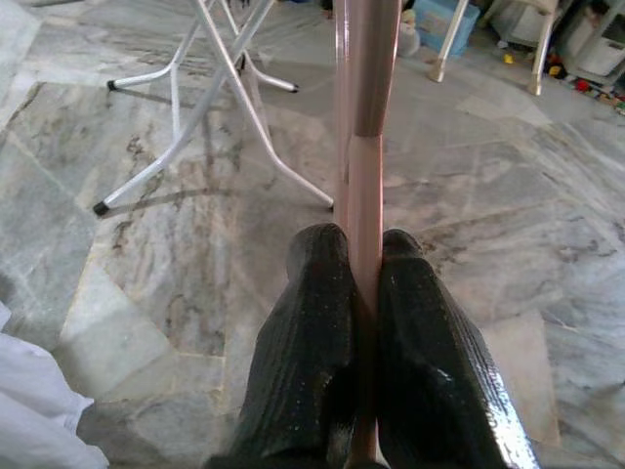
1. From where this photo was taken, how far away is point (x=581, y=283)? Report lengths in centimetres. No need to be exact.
117 cm
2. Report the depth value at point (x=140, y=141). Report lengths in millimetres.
1127 mm
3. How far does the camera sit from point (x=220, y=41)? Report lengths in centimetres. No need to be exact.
74 cm
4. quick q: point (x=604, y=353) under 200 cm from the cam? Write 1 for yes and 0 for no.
1
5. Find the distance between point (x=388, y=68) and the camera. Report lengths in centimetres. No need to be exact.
7 cm
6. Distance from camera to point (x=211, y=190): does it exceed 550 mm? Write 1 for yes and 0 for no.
1
